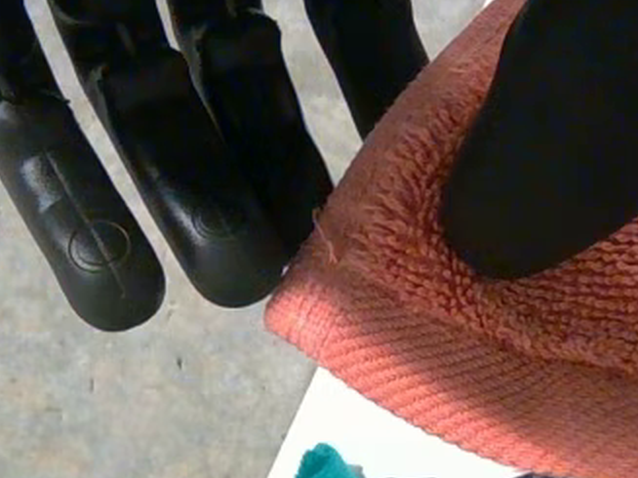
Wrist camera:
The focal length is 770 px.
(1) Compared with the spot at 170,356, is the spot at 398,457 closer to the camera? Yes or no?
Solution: Yes.
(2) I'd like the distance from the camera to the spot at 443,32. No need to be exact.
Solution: 64 centimeters.
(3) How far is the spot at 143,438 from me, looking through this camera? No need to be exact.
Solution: 56 centimeters.
